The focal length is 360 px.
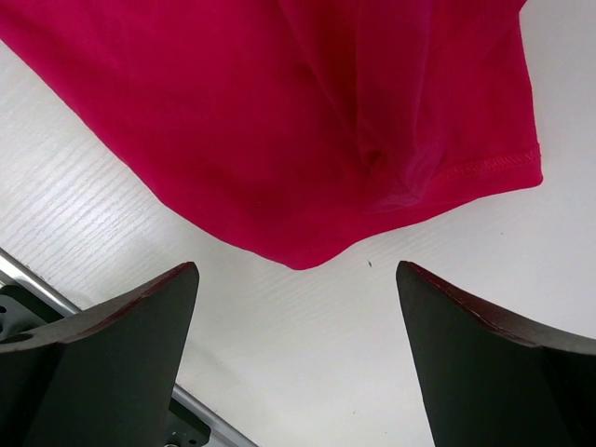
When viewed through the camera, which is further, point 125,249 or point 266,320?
point 266,320

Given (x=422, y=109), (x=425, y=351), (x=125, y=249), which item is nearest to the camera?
(x=425, y=351)

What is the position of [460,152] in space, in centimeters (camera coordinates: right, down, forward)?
(8.6, -4.1, 19.3)

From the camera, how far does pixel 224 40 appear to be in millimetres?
167

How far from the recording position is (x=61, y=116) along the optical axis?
7.34 inches

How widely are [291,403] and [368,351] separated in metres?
0.082

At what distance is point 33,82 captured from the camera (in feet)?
0.589

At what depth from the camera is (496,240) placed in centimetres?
22.4

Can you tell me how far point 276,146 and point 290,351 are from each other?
6.05 inches

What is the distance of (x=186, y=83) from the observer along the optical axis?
0.573 ft

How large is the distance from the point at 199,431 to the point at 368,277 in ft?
0.672

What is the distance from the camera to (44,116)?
0.612 ft

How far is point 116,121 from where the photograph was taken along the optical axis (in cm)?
17.9

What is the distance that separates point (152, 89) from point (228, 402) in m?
0.240

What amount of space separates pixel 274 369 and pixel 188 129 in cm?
18.5

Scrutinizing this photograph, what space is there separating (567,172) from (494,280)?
78 mm

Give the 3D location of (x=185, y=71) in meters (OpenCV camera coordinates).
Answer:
(-0.054, -0.075, 0.173)

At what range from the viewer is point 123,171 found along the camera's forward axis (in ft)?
0.656

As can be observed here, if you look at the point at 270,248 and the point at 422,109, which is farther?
the point at 270,248

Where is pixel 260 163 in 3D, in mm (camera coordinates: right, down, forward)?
(-20, -34, 192)

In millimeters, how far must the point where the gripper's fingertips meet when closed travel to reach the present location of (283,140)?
74

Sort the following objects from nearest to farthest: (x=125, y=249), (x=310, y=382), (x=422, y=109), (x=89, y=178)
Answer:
1. (x=422, y=109)
2. (x=89, y=178)
3. (x=125, y=249)
4. (x=310, y=382)

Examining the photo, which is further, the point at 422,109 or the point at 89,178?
the point at 89,178

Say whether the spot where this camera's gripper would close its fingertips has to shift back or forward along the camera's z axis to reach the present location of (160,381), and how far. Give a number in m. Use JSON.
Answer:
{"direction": "back", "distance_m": 0.037}

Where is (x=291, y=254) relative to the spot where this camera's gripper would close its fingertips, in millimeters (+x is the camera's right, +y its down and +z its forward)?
(-3, -2, 63)

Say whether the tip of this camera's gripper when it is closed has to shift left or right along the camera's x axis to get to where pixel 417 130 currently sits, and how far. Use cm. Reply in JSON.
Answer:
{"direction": "right", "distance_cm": 5.2}

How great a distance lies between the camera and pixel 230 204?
0.198 metres
